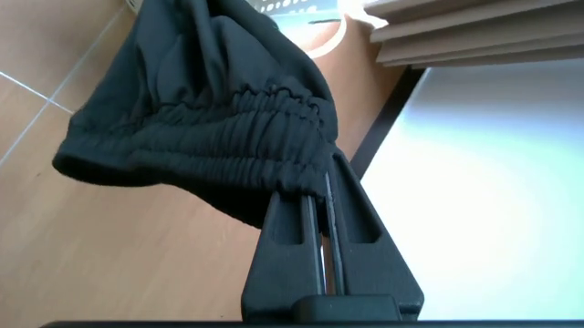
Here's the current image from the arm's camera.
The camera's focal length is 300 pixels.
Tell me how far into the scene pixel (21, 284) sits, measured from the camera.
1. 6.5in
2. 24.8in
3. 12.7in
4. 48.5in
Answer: 2
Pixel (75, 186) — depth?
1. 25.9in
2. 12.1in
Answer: 1
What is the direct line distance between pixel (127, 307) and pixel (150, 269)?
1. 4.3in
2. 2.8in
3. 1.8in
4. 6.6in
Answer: 1
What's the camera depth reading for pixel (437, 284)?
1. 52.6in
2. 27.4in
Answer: 2
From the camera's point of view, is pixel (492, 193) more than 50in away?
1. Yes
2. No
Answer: 2
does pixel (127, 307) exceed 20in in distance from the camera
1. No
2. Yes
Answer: 2
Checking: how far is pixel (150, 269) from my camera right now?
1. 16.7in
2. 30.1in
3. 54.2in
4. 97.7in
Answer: 2
